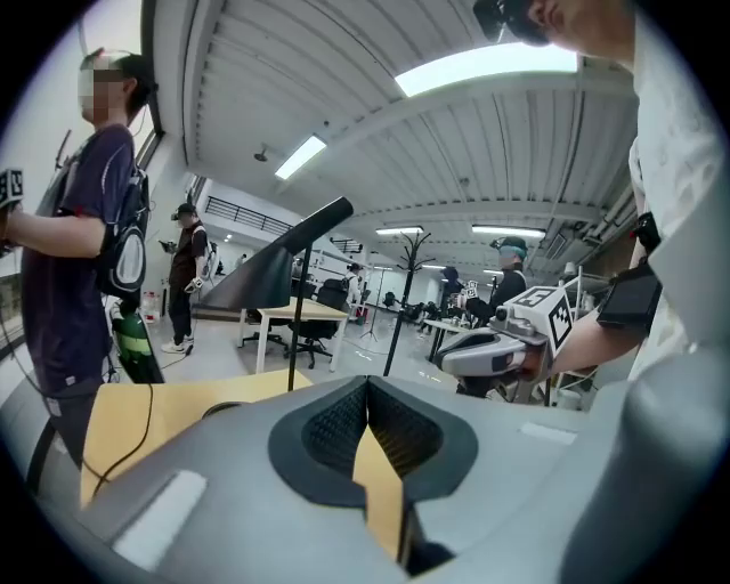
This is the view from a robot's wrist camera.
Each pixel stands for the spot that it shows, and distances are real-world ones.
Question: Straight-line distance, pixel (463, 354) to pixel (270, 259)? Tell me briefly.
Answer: distance from pixel (463, 354) to pixel (270, 259) is roughly 0.31 m

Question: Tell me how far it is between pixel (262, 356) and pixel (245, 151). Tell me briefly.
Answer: distance from pixel (262, 356) to pixel (245, 151) is roughly 3.17 m

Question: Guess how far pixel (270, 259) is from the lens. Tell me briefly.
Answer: Pixel (270, 259) sits 0.26 m from the camera.

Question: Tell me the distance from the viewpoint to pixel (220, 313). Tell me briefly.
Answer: The z-distance from the camera to pixel (220, 313) is 2.64 m.

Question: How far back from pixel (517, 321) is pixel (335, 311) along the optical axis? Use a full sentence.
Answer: Behind pixel (517, 321), at a greater camera distance, sits pixel (335, 311), by 1.87 m.

